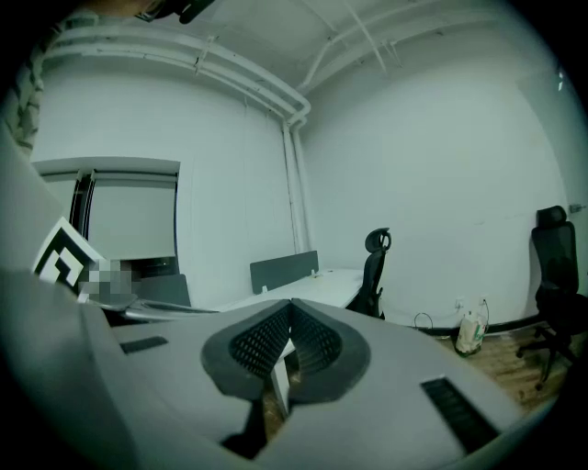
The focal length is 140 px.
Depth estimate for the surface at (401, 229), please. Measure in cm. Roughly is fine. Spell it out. One hundred ten centimetres
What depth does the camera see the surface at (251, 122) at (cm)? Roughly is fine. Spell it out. One hundred twenty-seven centimetres
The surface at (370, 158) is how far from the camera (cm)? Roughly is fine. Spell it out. One hundred twenty-four centimetres
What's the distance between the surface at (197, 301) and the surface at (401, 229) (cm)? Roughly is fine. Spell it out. One hundred seventy-two centimetres
